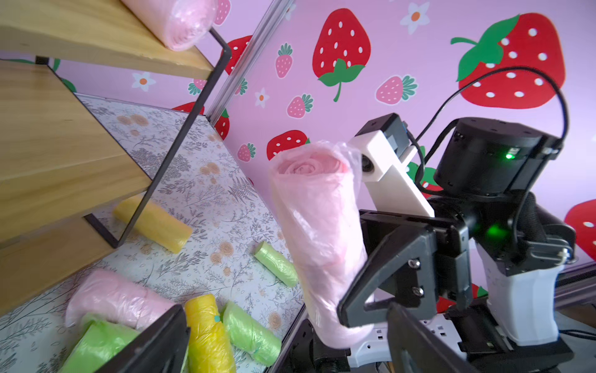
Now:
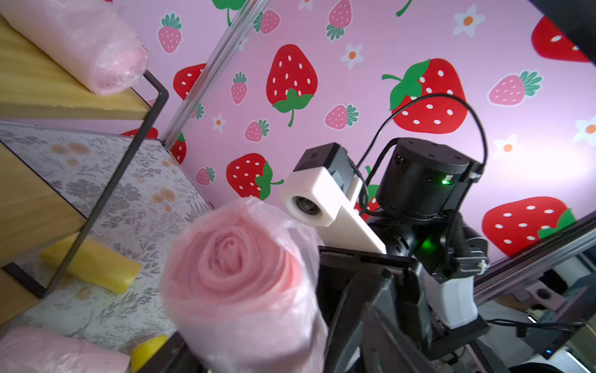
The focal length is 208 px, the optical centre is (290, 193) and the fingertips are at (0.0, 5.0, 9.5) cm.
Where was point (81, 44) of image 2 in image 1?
out of view
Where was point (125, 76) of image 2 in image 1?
[195, 29]
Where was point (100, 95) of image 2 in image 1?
[172, 50]
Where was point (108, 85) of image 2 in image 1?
[180, 38]
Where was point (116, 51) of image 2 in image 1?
[190, 0]
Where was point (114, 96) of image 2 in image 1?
[183, 53]
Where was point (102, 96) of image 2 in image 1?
[174, 51]
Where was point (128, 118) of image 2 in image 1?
[194, 77]
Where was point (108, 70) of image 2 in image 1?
[182, 21]
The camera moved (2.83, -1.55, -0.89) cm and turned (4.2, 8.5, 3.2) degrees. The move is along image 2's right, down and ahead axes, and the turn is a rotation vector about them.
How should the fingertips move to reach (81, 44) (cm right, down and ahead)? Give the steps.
Same point in image 1: out of view, so can't triangulate
Depth ≈ 14.4 cm
Right of the camera ≈ -14.5 cm
Down from the camera ≈ -9.7 cm
Offset = (right, down, depth) − fingertips = (-14.5, -9.7, 14.4) − (0.0, 5.0, 9.5) = (-14.5, -14.7, 4.9) cm
Would the fingertips close on that exact spot? no
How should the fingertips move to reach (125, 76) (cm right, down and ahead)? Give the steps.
Same point in image 1: (195, 29)
Lens distortion: small, but non-square pixels can throw off triangulation
Depth ≈ 16.6 cm
Right of the camera ≈ -13.2 cm
Down from the camera ≈ -8.8 cm
Offset = (right, down, depth) − fingertips = (-13.2, -8.8, 16.6) − (0.0, 5.0, 9.5) = (-13.2, -13.8, 7.1) cm
Would the fingertips close on that exact spot? no
